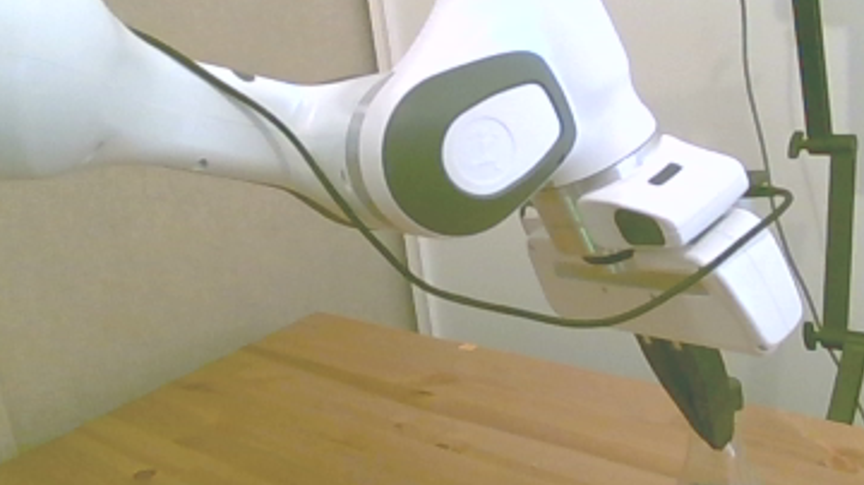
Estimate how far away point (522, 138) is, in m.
0.485
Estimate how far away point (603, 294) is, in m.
0.619
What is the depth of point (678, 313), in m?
0.564
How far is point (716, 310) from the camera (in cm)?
53.3
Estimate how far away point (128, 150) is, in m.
0.486
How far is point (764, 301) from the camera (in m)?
0.507
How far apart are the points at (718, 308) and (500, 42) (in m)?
0.192
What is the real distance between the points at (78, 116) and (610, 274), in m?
0.335
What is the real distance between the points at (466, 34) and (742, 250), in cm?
18.6
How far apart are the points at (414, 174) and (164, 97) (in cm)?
14.6
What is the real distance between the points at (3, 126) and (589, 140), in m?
0.294
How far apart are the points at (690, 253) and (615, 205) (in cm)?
4.8
